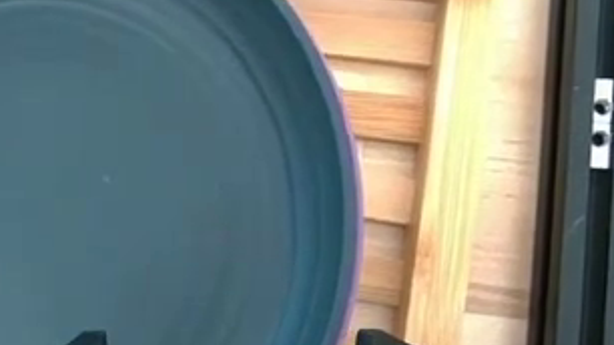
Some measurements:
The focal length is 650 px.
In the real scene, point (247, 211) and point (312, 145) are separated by 26 mm, point to point.
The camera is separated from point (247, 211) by 185 mm.
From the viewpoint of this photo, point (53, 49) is 191 mm away.
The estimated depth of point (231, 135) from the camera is 188 mm.
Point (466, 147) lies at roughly 217 mm from the camera.
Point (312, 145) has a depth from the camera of 182 mm.
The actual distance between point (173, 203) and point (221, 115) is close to 29 mm.
